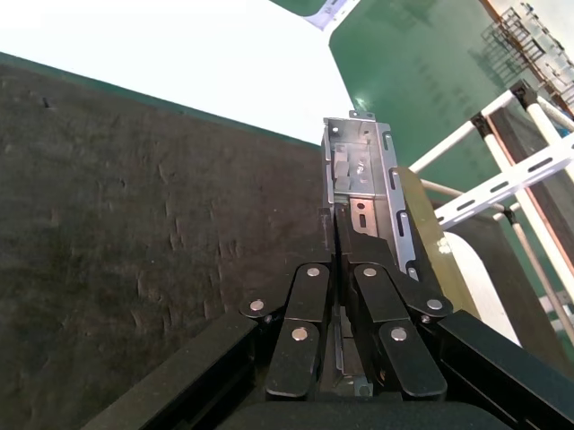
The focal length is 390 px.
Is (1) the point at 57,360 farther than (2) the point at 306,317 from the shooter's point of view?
Yes

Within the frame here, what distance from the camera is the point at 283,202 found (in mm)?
283

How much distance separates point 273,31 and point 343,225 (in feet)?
1.85

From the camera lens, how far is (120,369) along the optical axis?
0.568ft

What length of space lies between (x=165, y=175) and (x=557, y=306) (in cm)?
152.2

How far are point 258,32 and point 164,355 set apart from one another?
1.744ft

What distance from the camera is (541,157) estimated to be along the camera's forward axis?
42.7cm

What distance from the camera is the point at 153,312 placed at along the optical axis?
0.19 m

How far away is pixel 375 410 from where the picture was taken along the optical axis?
6.9cm

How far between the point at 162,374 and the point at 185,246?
0.14 m

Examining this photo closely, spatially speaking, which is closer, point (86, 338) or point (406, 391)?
point (406, 391)

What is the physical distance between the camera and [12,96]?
217 millimetres

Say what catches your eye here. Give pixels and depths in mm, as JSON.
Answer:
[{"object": "brass-coloured strip", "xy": [427, 236], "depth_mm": 346}, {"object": "black container", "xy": [109, 225], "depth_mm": 206}]

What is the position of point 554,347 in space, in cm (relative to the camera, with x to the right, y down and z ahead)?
(90.9, 45.0, 125.5)

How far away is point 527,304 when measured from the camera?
50.97 inches

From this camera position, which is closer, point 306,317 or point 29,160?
point 306,317

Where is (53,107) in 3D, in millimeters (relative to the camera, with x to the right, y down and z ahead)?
(-131, -61, 227)

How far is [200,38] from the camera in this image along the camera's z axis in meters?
0.46
